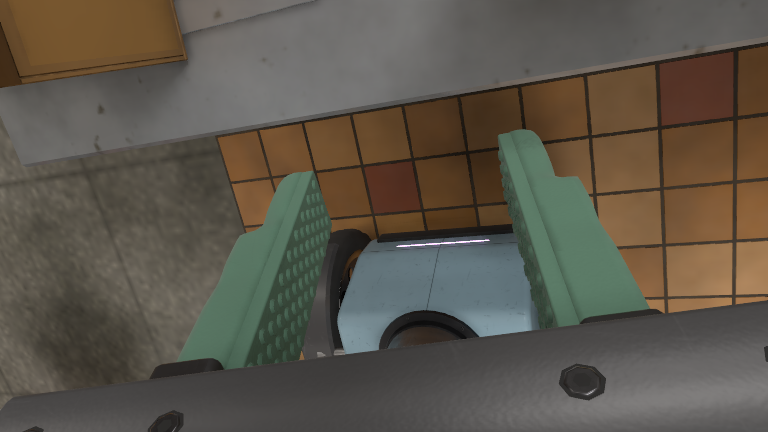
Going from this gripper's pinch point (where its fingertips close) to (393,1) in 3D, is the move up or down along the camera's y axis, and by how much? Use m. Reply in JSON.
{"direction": "up", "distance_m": 0.150}

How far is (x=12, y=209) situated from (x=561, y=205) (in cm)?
194.9

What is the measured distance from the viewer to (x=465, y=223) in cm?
119.1

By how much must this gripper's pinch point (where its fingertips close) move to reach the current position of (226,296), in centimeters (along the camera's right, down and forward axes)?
(-4.0, 2.7, -4.5)

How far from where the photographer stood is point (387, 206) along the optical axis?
123.5 cm

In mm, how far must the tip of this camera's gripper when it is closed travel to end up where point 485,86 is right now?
265

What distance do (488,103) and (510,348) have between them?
3.495 feet

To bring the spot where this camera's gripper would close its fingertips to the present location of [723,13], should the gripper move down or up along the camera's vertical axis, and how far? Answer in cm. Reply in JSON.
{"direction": "up", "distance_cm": 11.9}

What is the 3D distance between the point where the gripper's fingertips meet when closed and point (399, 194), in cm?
106.4

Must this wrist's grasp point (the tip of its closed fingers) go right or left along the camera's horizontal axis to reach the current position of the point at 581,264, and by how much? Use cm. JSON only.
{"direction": "right", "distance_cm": 2.7}

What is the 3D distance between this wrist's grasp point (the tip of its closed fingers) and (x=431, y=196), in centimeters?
104.6

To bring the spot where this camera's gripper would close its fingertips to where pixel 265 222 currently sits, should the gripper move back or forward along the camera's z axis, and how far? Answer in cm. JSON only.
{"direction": "back", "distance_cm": 2.0}

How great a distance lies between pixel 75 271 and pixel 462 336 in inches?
53.86

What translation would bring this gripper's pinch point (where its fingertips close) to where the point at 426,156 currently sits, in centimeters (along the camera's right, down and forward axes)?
(8.7, -12.3, 101.0)

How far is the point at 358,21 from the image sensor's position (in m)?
0.402

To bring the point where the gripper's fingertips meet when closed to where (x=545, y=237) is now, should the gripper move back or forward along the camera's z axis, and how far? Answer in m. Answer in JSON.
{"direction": "back", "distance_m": 0.052}

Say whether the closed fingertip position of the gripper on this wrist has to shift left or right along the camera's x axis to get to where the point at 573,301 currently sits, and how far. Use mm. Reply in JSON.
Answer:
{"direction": "right", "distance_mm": 23}

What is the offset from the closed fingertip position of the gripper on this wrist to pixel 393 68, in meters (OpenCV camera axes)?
(0.000, -0.105, 0.255)

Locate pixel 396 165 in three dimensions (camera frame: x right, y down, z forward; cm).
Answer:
(2.9, -11.5, 119.1)

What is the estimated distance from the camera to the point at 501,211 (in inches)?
45.46
